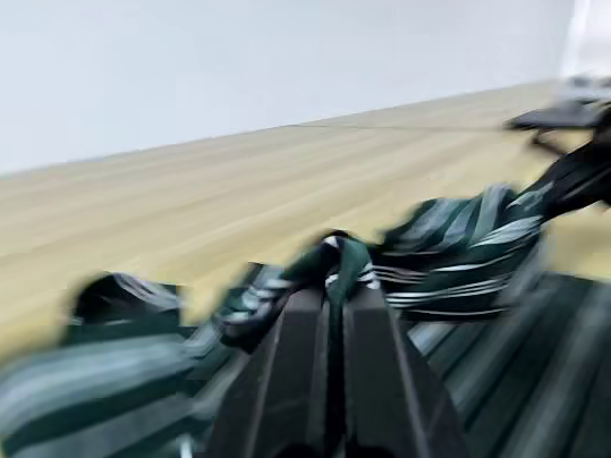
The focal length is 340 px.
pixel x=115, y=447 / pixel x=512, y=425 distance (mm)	173
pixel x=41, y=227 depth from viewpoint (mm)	415
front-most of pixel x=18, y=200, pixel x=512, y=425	pixel x=512, y=425
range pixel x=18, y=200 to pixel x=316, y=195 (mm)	421
